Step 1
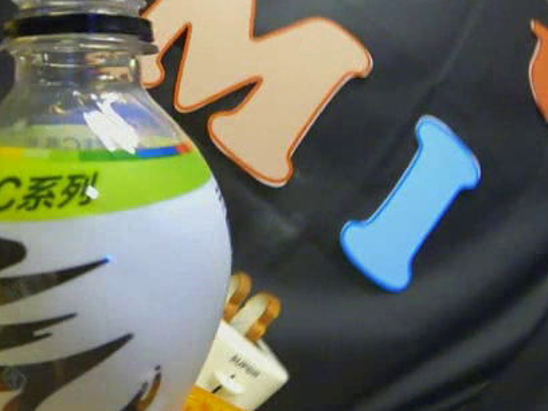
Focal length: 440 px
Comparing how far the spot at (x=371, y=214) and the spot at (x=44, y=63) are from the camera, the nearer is the spot at (x=44, y=63).
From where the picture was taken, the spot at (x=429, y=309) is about 726 mm away.
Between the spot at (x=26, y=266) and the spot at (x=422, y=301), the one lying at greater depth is the spot at (x=422, y=301).
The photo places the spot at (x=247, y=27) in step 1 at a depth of 688 mm.
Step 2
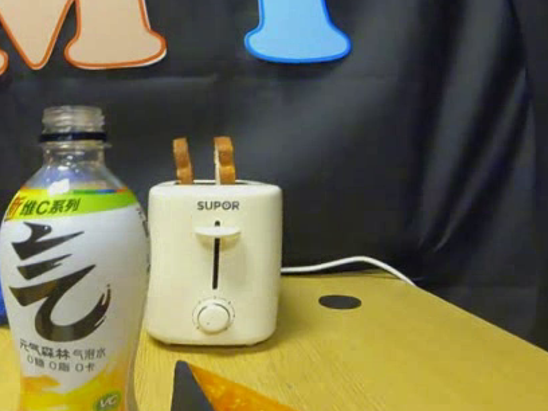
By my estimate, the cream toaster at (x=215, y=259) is 384 mm from the camera.
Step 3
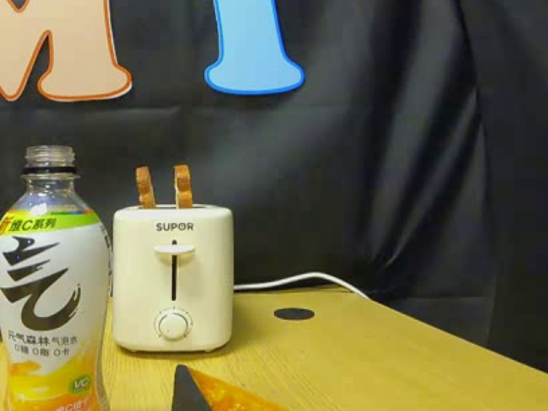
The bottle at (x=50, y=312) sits 176 mm from the camera.
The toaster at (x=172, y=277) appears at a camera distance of 421 mm.
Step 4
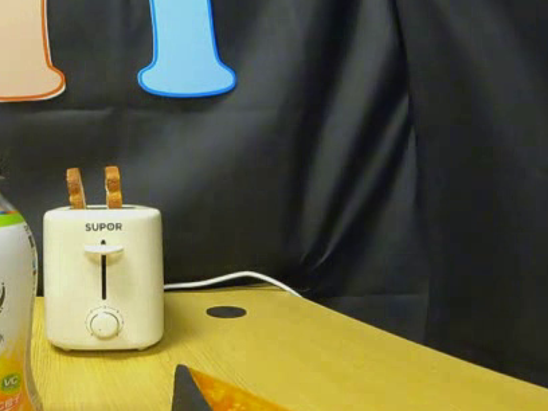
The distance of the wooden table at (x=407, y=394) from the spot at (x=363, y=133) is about 525 mm.
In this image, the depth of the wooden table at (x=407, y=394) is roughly 351 mm.
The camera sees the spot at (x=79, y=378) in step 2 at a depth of 147 mm.
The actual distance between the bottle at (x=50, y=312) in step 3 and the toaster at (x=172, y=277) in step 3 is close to 246 mm.
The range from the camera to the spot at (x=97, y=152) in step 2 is 160 mm.
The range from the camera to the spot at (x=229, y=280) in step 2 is 390 mm.
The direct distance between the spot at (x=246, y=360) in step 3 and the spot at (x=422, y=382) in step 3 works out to 191 mm.
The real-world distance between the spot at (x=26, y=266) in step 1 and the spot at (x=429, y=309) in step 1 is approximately 772 mm.
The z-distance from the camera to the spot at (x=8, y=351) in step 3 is 181 mm.
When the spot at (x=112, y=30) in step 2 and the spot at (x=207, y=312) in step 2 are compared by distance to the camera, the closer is the spot at (x=207, y=312) in step 2.
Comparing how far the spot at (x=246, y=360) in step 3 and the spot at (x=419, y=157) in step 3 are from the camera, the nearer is the spot at (x=246, y=360) in step 3.
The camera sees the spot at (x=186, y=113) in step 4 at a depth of 697 mm.
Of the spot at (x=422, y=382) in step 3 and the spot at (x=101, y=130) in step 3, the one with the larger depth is the spot at (x=101, y=130) in step 3.
